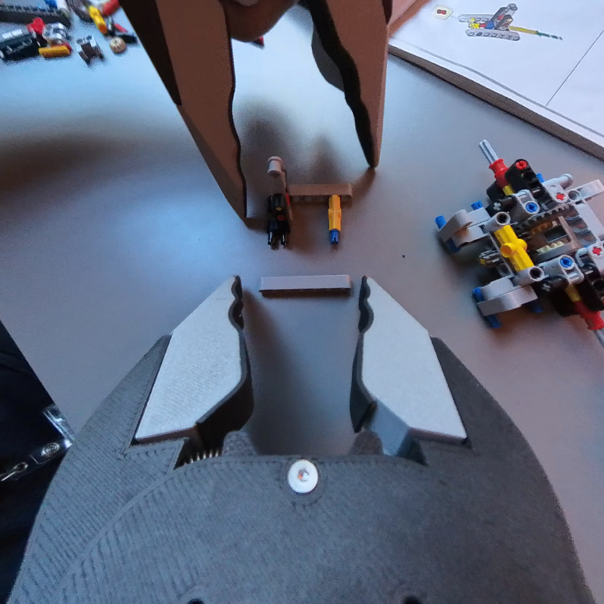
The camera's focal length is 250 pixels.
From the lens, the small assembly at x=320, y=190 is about 16 centimeters away.
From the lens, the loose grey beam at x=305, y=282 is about 15 centimeters away.
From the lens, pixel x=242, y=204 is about 15 centimeters away.
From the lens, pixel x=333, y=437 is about 13 centimeters away.
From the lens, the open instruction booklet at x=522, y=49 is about 18 centimeters away.
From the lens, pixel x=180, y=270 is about 16 centimeters away.
